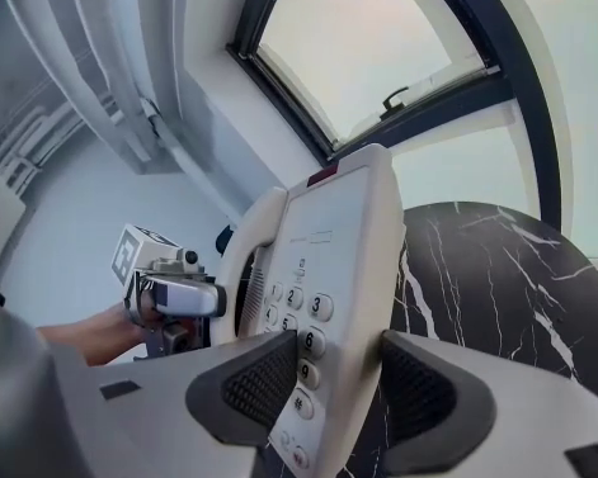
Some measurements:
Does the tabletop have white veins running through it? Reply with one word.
Yes

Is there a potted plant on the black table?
No, there isn't one.

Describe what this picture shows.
A gripper holds a white corded-style telephone over a black table with white veins, with a window behind it and a person's arm wearing a device on the left.

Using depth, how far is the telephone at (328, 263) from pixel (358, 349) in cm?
Roughly 4.6 centimetres in a straight line.

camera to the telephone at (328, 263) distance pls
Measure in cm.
Looks like 10.2 centimetres.

